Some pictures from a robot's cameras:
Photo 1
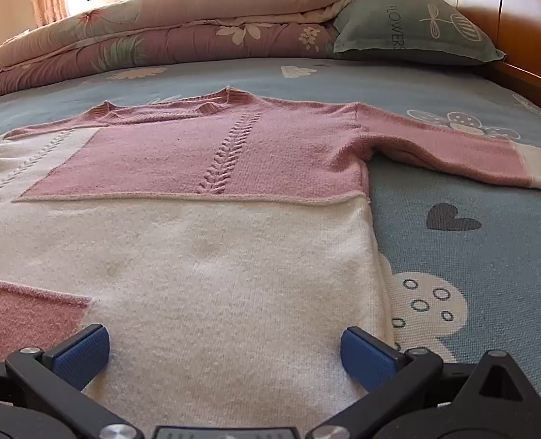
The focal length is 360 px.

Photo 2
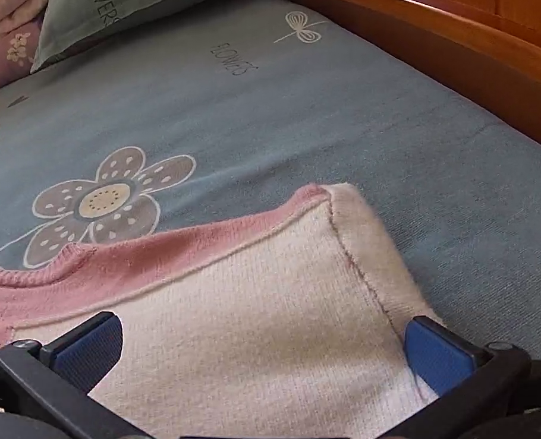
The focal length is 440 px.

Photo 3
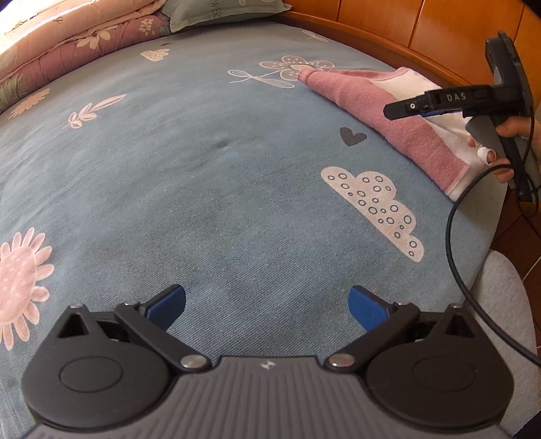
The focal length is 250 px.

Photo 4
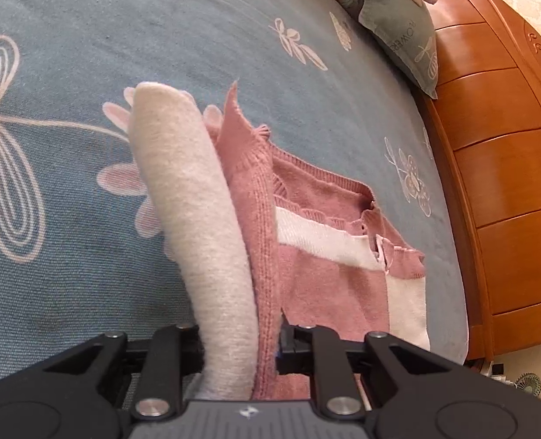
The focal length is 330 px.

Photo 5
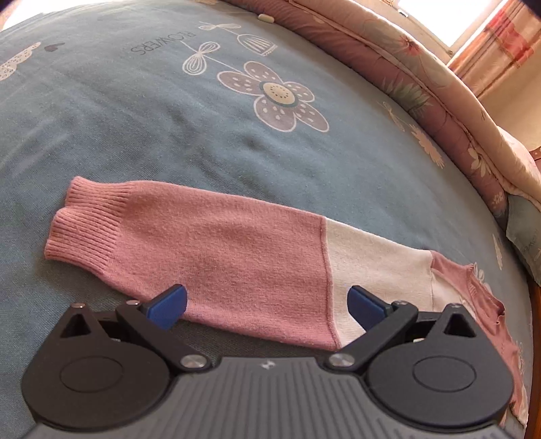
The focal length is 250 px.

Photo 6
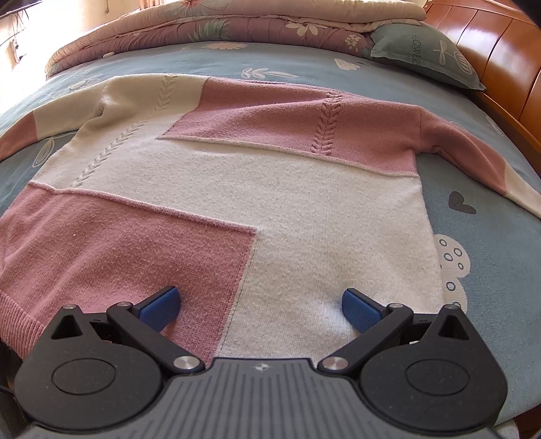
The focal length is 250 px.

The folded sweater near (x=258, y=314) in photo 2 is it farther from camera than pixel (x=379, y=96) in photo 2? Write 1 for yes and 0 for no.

0

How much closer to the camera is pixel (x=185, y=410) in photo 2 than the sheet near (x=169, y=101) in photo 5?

8.7 centimetres.

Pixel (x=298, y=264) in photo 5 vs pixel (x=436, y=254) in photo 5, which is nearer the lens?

Pixel (x=298, y=264) in photo 5.

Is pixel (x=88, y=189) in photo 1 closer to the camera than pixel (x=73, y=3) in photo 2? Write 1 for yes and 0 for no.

1

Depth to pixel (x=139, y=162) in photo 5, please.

19.1 centimetres.

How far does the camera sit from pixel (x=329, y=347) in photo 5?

17.3 centimetres.

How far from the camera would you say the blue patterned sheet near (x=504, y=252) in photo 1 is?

19.2 centimetres.

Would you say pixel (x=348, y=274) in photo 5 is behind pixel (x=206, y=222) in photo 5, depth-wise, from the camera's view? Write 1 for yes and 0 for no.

1

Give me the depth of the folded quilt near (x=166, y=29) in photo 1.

87.3 centimetres.

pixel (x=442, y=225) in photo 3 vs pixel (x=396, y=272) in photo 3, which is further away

Pixel (x=442, y=225) in photo 3.

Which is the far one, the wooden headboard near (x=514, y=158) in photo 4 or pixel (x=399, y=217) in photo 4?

The wooden headboard near (x=514, y=158) in photo 4.

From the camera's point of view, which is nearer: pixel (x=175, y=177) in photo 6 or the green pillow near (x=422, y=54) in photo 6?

Pixel (x=175, y=177) in photo 6.

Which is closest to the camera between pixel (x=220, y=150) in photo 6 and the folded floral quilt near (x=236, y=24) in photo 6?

Pixel (x=220, y=150) in photo 6.

